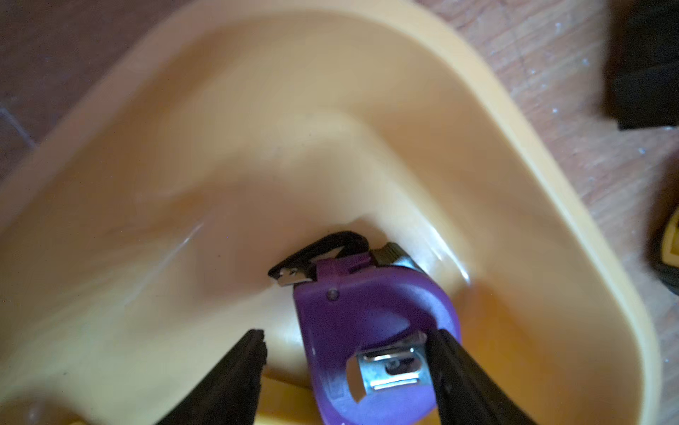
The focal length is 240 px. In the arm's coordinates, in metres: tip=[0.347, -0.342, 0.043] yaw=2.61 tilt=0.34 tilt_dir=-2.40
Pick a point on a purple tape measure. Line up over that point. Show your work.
Purple tape measure: at (367, 312)
Where the gripper would land: (341, 341)
Offset right in the image ≈ 0.009 m
Offset up in the image ≈ 0.014 m
Image right, in the arm's axes = (cos(yaw), sin(yaw)) = (cos(2.61), sin(2.61)) = (-0.862, 0.507)
Image up, in the arm's axes = (-sin(yaw), cos(yaw)) = (-0.507, -0.862)
Move = offset right × image right + offset up × image up = 0.009 × (-0.862, 0.507) + 0.014 × (-0.507, -0.862) = (-0.015, -0.008) m
New position = tip + move = (0.347, -0.342) + (-0.015, -0.008) = (0.332, -0.350) m
Length of the move = √((-0.015)² + (-0.008)²) = 0.017 m
Lined up to begin with (within 0.02 m)? 0.017 < 0.02, so yes
